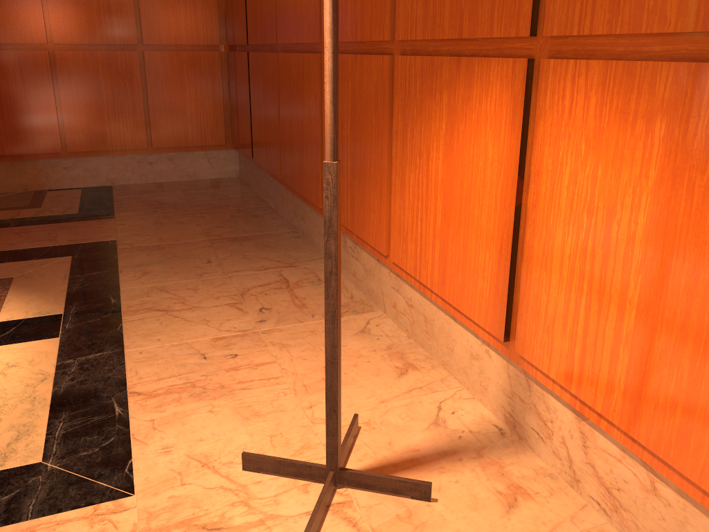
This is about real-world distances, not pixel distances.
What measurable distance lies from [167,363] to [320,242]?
1.33m

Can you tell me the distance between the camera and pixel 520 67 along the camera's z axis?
150cm

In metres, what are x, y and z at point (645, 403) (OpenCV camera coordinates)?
(0.59, 0.33, 1.24)

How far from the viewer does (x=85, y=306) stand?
104 inches

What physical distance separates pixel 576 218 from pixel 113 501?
1294mm

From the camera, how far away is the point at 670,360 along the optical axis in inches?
45.9

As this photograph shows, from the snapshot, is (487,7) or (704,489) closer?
(704,489)

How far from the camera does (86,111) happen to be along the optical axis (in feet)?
15.5

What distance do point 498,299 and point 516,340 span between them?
0.41 feet

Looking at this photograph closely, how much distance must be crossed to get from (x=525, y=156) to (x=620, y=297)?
462mm

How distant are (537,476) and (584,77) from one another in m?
1.01

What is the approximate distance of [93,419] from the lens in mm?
1837

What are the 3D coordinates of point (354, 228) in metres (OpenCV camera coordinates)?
(0.00, -0.05, 2.69)

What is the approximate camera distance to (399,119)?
2.15 metres

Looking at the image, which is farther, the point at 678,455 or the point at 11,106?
the point at 11,106

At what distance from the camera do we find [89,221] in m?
3.94

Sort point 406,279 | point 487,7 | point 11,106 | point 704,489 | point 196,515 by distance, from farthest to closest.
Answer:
point 11,106, point 406,279, point 487,7, point 196,515, point 704,489

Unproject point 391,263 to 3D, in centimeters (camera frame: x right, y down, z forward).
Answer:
(14, 9, 240)

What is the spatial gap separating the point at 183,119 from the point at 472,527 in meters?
4.28

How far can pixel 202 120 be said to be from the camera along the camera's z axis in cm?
506

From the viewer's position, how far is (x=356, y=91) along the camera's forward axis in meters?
2.50

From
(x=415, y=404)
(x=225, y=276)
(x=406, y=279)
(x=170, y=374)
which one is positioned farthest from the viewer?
(x=225, y=276)

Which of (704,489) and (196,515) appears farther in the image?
(196,515)
